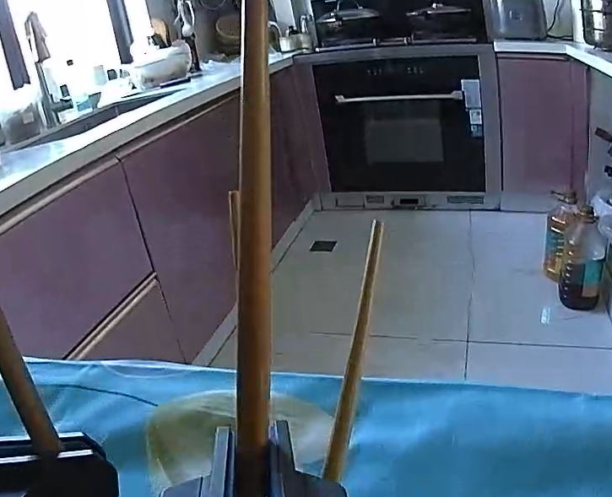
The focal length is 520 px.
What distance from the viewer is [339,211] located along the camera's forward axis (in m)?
2.57

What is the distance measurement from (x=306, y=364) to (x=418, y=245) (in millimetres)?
833

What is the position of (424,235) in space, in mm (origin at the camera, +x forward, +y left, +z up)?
(2227, -515, 62)

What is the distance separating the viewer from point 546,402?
0.29 meters

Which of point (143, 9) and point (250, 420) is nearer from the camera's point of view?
point (250, 420)

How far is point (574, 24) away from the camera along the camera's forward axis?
2.04m

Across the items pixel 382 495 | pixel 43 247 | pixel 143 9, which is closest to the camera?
pixel 382 495

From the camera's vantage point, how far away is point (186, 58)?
83.08 inches

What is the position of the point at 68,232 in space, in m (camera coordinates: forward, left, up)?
(0.976, 0.478, 0.042)

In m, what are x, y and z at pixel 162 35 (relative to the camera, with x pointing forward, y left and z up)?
(2.139, 0.614, 0.980)

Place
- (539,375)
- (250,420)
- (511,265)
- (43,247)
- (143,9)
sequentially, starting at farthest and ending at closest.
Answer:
1. (143,9)
2. (511,265)
3. (539,375)
4. (43,247)
5. (250,420)

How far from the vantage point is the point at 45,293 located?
0.91 m

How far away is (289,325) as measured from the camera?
5.817ft

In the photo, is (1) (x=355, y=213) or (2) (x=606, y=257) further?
(1) (x=355, y=213)

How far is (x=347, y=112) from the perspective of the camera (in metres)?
2.35

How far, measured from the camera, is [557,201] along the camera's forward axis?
2.24 metres

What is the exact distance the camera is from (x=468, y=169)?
7.588 feet

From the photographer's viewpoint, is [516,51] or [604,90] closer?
[604,90]

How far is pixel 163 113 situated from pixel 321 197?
135.1cm

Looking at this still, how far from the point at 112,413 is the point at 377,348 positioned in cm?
131.7

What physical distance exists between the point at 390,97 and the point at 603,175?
1.00 meters

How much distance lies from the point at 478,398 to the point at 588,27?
1980mm

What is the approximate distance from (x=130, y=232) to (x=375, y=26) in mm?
1701
